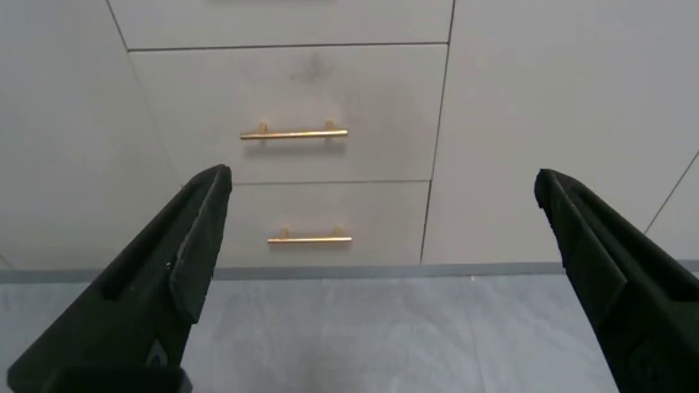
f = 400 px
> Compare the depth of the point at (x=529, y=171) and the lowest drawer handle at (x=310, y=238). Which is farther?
The lowest drawer handle at (x=310, y=238) is deeper.
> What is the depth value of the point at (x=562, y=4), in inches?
15.9 in from the camera.
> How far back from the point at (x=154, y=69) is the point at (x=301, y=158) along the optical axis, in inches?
Roughly 3.6 in.
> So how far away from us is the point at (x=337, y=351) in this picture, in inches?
Roughly 29.1 in from the viewpoint.
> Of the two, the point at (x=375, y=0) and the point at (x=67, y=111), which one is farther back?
The point at (x=67, y=111) is further.
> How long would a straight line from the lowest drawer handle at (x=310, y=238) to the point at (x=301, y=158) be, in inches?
They're about 6.7 in apart.
